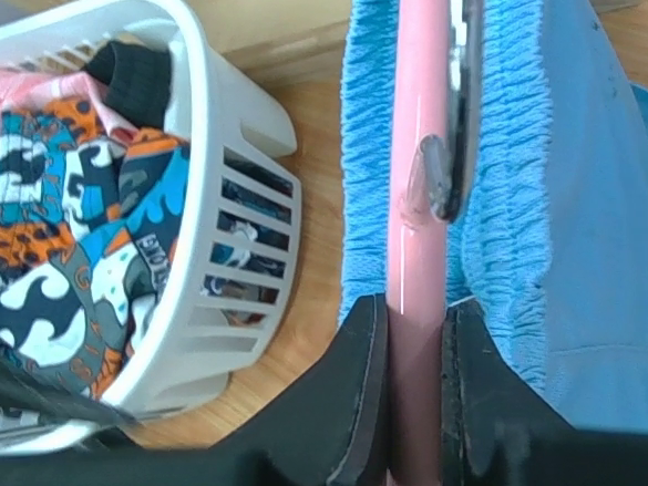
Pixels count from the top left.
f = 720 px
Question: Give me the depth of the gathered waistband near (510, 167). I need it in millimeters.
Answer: 188 millimeters

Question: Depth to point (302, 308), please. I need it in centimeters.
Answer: 59.1 centimeters

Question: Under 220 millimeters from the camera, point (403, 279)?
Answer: Yes

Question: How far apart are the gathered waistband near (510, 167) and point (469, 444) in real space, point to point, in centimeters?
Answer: 12.6 centimeters

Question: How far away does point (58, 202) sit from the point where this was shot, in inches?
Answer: 22.9 inches

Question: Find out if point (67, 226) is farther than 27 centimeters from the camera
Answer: Yes

